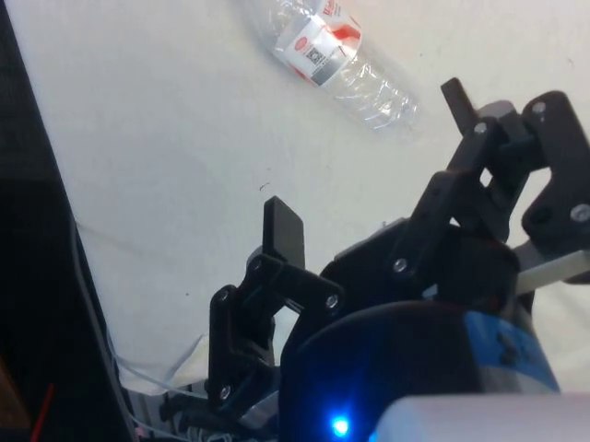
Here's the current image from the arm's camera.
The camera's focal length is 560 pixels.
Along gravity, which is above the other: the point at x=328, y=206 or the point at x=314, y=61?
the point at x=314, y=61
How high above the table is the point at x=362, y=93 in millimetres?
roughly 62 mm
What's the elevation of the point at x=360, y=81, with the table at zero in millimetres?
roughly 62 mm
